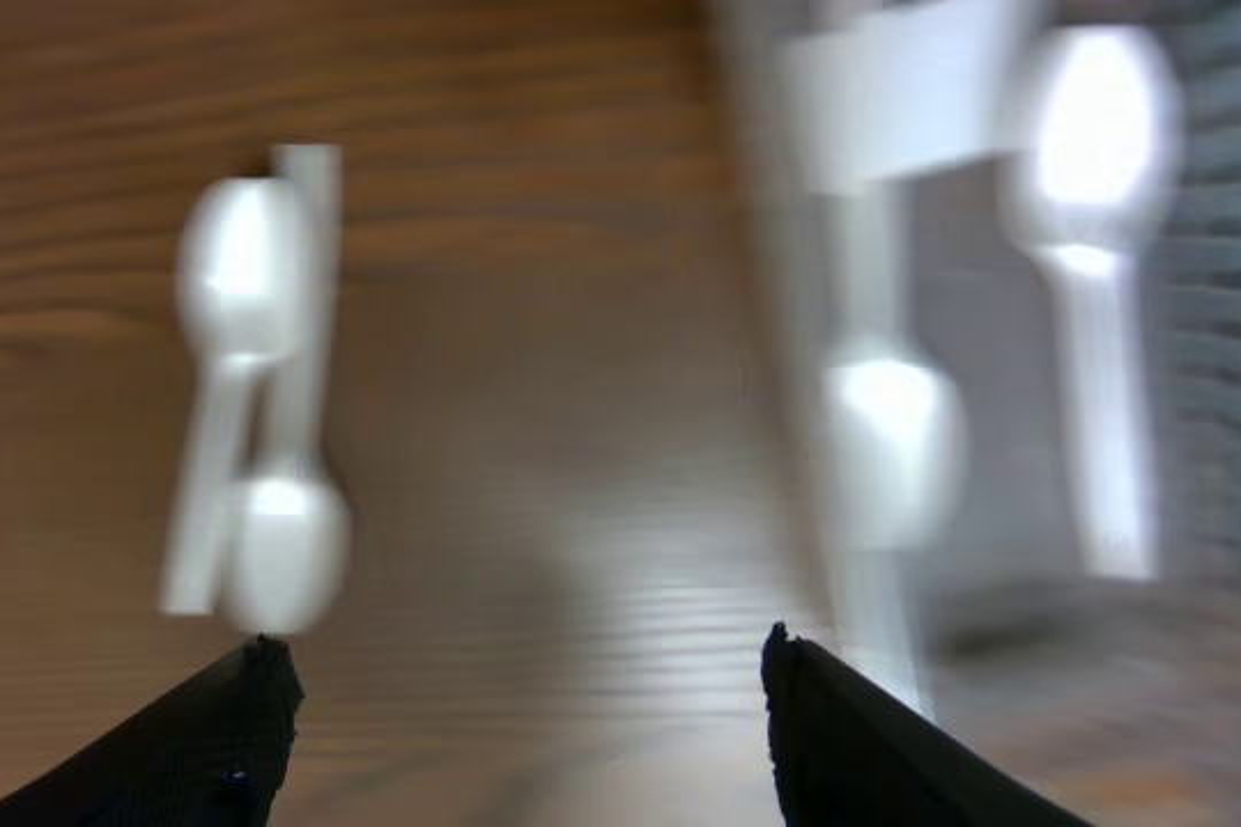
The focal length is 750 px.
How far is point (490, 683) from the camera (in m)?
0.282
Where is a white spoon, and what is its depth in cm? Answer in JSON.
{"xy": [288, 563], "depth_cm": 26.8}
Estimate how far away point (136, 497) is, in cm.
27.8
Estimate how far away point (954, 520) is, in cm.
24.5
